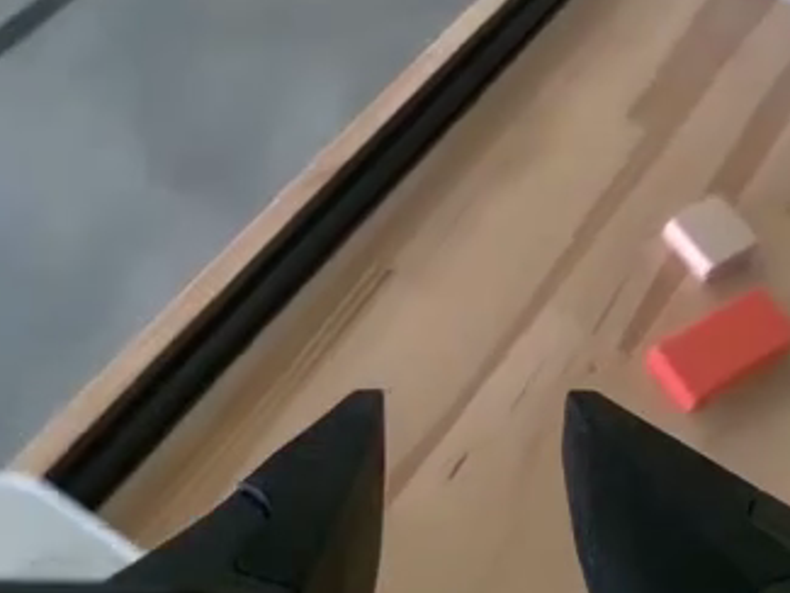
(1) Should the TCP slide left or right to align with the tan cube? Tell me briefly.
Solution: The tan cube? right.
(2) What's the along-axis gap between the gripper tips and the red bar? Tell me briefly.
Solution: Roughly 21.1 centimetres.
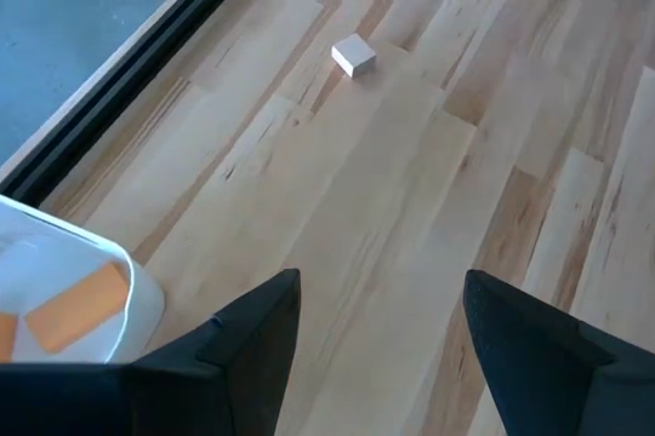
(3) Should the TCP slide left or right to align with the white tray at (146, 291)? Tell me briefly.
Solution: The white tray at (146, 291)? left.
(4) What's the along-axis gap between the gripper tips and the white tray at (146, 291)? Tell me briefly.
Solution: Roughly 12.0 centimetres.
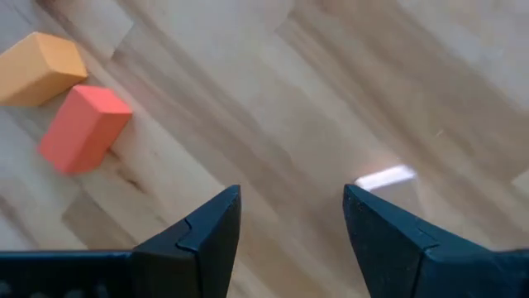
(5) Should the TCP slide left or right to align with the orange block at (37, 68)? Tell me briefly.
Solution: The orange block at (37, 68)? left.
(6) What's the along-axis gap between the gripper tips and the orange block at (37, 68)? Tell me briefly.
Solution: Roughly 9.7 centimetres.
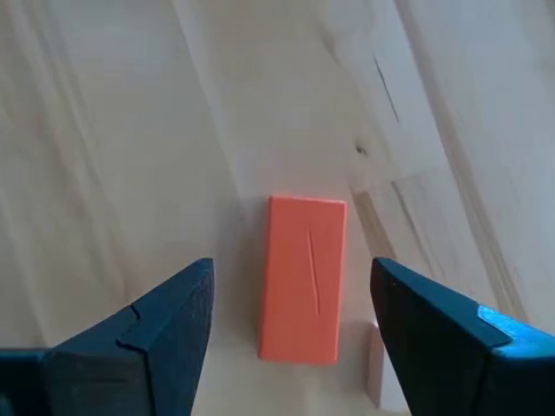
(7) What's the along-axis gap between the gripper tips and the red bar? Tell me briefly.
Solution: Roughly 2.2 centimetres.
